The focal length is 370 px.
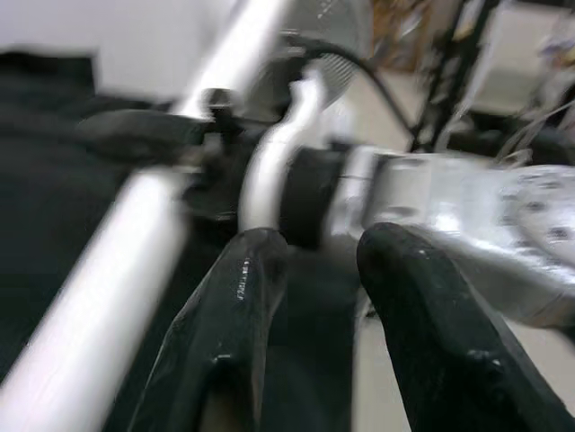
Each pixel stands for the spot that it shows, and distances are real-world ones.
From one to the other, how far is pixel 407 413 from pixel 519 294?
0.075 meters

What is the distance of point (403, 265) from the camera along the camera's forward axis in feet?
0.241

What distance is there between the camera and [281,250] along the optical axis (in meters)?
0.095

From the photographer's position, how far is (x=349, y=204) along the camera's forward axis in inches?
5.65

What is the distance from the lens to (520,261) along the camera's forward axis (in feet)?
0.391

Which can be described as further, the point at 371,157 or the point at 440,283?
the point at 371,157

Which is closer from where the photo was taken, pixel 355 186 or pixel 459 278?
pixel 459 278

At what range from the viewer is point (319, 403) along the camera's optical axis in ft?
0.627

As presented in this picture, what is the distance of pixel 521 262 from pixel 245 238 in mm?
92

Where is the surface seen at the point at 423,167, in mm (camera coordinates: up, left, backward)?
(19, -53, -148)

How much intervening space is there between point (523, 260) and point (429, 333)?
7.8 centimetres

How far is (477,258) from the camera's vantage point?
12.5cm

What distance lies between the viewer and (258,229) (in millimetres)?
95

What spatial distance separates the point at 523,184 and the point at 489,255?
0.032 m

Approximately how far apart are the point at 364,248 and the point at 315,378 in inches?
5.13

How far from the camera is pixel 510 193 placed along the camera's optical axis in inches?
5.23

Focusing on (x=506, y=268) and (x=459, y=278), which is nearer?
(x=459, y=278)

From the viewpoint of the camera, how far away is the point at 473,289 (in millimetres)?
67

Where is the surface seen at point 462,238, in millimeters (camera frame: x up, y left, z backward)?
(-8, -59, -127)

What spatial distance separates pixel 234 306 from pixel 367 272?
0.045 metres

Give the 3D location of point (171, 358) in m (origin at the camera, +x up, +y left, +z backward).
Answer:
(-0.023, 0.020, -0.059)
